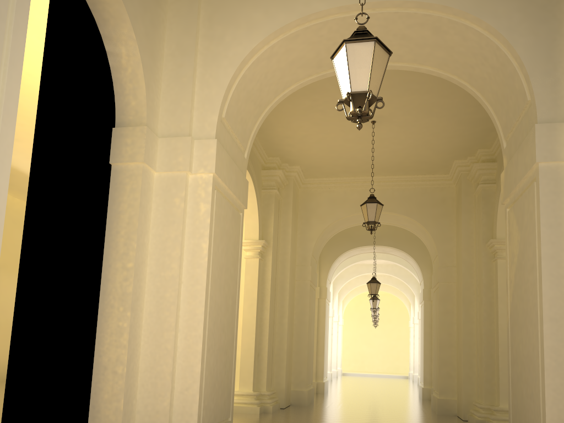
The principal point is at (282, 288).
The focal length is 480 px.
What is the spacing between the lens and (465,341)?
12.0 m

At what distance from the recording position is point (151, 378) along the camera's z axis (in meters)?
5.48

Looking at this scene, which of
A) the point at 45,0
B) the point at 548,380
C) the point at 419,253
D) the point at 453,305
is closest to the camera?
the point at 548,380

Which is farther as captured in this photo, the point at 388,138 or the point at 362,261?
the point at 362,261

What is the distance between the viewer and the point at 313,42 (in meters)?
6.34

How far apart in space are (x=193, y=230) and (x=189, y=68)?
2.02 m

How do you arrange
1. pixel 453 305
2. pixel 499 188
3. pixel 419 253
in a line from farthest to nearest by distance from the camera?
pixel 419 253 > pixel 453 305 > pixel 499 188

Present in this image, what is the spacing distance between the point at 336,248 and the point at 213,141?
43.1ft

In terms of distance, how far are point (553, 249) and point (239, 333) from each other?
8567 mm

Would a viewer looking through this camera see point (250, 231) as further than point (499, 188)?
Yes

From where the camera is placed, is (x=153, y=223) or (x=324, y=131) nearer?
(x=153, y=223)

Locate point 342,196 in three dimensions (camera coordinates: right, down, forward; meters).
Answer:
(1.77, -2.69, 14.19)

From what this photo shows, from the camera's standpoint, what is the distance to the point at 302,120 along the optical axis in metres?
10.7

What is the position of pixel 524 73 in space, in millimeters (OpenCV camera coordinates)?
(2665, -2361, 5298)

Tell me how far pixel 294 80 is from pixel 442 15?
2.16 m

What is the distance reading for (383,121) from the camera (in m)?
10.6

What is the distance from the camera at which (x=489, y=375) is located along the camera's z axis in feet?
36.5

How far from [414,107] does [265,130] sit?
339cm

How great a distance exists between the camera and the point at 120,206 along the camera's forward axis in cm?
551

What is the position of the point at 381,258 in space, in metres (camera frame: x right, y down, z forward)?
(4.83, -1.48, 23.43)

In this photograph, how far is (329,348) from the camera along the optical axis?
2710 centimetres

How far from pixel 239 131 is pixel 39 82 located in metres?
5.70

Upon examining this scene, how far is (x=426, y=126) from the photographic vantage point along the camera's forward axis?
1076 cm
